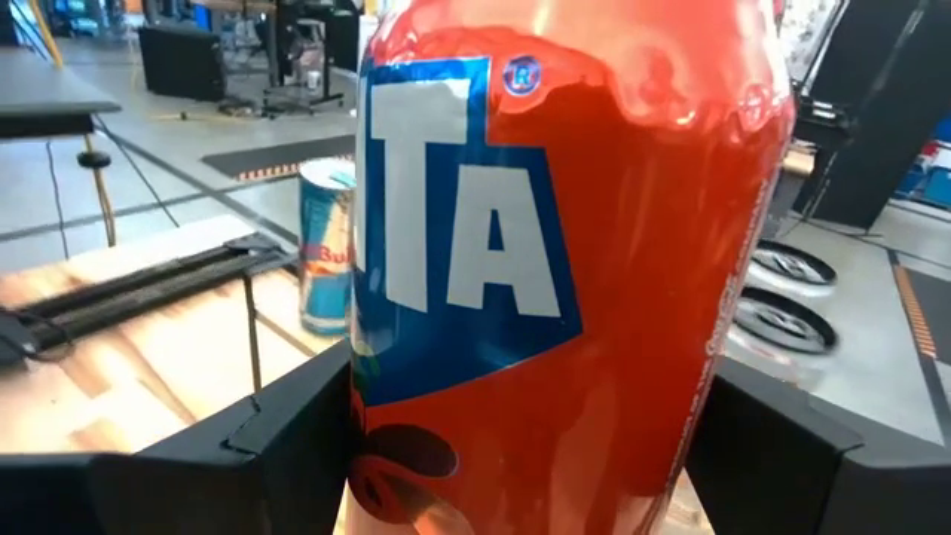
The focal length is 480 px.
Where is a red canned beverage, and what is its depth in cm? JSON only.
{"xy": [575, 124], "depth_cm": 5.3}
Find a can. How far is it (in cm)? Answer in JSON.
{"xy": [329, 180], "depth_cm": 34.0}
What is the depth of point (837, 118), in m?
2.619
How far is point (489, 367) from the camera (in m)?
0.064
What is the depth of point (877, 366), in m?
2.363
